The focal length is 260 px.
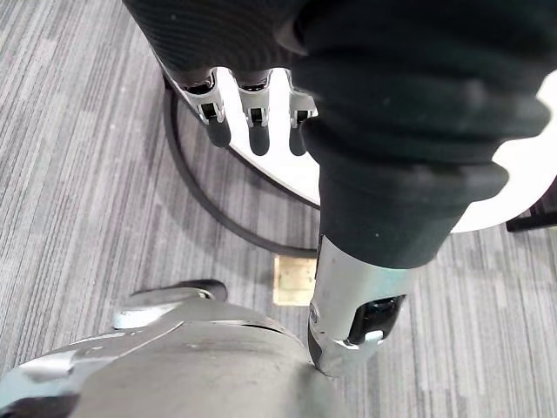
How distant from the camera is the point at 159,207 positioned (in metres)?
0.573

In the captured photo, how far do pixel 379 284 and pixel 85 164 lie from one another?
674 mm

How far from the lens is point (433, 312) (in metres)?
0.700

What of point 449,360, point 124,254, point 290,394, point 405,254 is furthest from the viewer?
point 449,360

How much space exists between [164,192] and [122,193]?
8.2cm

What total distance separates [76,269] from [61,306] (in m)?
0.069

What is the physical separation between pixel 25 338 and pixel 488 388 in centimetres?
102.4

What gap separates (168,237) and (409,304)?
0.619 metres

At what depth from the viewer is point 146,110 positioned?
62.0 cm

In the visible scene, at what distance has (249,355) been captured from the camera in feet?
0.474

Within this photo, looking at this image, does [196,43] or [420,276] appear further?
[420,276]

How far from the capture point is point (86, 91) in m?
0.595

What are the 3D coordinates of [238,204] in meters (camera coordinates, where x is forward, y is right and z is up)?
(0.620, -0.113, 0.030)

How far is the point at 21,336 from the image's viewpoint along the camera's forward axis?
1.473ft

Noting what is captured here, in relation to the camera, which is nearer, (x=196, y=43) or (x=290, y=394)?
(x=196, y=43)

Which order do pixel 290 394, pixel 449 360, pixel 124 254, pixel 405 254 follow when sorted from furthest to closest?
pixel 449 360 > pixel 124 254 > pixel 290 394 > pixel 405 254

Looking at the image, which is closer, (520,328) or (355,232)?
(355,232)

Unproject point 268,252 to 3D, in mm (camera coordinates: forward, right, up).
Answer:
(615, -41, -84)

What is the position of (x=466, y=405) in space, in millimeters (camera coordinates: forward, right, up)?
(647, 446, -466)

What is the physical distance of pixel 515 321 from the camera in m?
0.747

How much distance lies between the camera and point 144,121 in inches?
24.13

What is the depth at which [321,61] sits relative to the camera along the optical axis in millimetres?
55

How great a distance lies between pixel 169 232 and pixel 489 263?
0.888 metres
